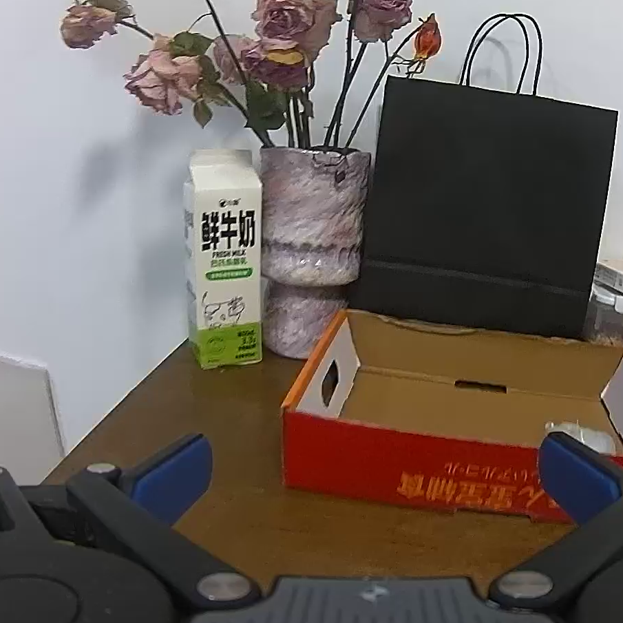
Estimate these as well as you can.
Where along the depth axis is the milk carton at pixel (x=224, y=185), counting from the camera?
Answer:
49.6 centimetres
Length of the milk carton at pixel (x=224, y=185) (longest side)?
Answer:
23.4 centimetres
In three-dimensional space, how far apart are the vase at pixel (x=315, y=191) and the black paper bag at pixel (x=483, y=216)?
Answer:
17.8 centimetres
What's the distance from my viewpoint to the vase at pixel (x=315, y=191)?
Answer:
52.0 centimetres
